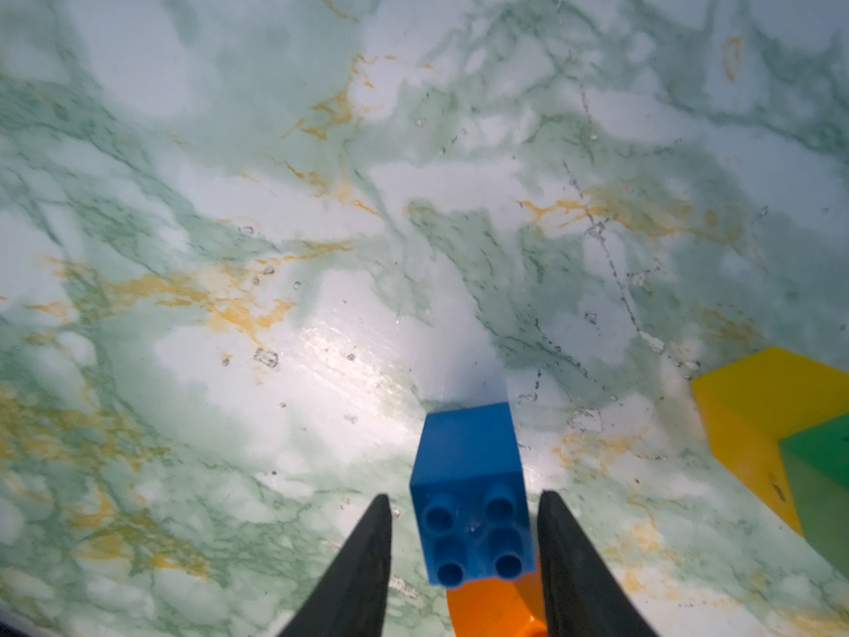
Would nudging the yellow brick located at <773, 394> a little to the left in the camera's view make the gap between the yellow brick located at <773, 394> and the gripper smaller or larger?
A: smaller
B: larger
A: smaller
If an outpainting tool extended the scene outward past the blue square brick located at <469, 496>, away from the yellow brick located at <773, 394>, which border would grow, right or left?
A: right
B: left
B: left
